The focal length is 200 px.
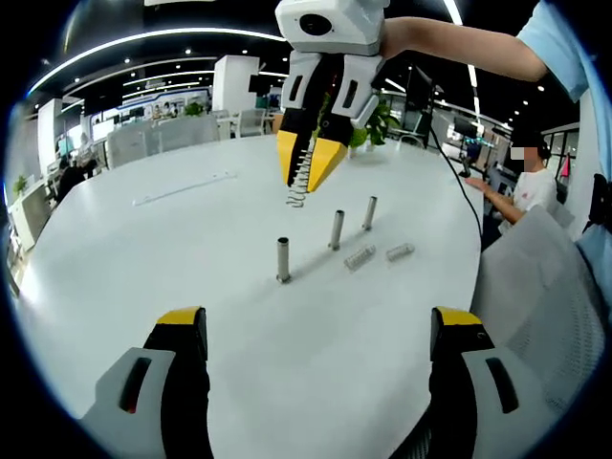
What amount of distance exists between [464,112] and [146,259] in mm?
7057

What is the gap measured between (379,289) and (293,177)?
16.4 centimetres

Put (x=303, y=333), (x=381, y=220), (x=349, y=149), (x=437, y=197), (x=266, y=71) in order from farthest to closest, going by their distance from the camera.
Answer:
(x=266, y=71)
(x=349, y=149)
(x=437, y=197)
(x=381, y=220)
(x=303, y=333)

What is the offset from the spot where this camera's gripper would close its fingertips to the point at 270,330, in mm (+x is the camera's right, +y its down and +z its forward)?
(-45, 44, 57)

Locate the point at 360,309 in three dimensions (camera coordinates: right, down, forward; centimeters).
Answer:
(5.1, 9.3, 20.2)

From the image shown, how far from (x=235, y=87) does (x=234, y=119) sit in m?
2.698

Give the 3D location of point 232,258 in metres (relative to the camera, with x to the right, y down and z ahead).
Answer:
(-0.107, 0.046, 0.250)

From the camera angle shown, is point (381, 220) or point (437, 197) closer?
point (381, 220)

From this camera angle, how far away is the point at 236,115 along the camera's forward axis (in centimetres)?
294.2

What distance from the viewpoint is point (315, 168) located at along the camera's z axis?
159 mm

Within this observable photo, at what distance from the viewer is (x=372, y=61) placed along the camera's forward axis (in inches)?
4.46

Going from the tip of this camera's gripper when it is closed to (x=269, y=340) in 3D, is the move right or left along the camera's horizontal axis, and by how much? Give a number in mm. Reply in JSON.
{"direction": "left", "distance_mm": 45}

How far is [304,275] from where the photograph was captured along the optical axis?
24.0cm

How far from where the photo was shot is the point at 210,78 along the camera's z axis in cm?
451.4

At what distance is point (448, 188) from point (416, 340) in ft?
2.169

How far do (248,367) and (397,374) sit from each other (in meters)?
0.134

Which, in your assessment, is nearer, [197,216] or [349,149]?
[197,216]

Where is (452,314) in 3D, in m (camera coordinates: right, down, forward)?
(0.077, 0.050, 0.084)

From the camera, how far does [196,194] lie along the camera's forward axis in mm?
398

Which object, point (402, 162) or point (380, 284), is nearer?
point (380, 284)

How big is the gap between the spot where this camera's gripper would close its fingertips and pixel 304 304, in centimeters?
9.3

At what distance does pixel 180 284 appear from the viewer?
198mm

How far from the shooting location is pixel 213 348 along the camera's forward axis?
144mm

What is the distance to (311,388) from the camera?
0.126 meters

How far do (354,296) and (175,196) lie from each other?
42.8 cm

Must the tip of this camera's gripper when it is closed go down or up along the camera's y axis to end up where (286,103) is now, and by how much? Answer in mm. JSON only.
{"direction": "up", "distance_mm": 165}

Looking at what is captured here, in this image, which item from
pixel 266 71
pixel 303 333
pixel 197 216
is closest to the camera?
pixel 303 333
